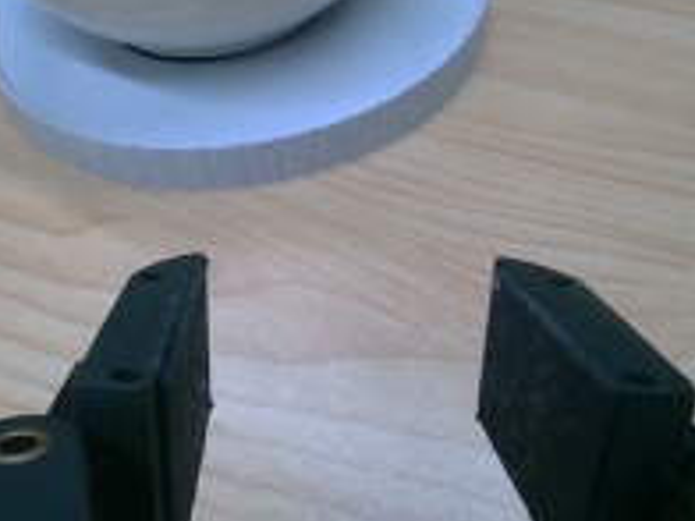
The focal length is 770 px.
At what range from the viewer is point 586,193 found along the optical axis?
0.691 feet

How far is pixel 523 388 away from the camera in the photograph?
0.310 ft

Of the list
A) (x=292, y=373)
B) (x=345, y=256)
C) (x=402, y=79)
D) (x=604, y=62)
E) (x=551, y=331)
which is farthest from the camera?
(x=604, y=62)

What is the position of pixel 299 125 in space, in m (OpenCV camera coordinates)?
(-0.013, -0.037, 0.212)

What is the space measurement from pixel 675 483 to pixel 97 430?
0.055 m

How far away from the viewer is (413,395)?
17.2 centimetres

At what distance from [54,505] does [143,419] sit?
0.014 meters

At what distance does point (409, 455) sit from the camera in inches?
6.40

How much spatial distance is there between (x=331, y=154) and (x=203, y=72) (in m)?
0.049

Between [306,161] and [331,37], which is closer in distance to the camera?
[306,161]

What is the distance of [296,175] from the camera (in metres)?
0.218

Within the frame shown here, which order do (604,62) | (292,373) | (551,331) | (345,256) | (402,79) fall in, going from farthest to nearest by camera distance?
(604,62) > (402,79) > (345,256) > (292,373) > (551,331)

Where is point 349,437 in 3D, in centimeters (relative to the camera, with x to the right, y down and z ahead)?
(0.0, 3.8, 16.6)

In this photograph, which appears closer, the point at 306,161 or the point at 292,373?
the point at 292,373

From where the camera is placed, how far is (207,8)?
7.72 inches

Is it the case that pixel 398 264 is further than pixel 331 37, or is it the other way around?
pixel 331 37

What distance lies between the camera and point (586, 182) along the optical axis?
0.699 ft

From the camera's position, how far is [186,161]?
0.211 metres

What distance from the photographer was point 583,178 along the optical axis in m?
0.214

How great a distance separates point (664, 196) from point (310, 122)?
0.095 meters

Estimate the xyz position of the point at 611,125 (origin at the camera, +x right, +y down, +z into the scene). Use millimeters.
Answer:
(75, -38, 227)

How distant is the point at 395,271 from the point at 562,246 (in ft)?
0.139

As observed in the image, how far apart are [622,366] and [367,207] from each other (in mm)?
136
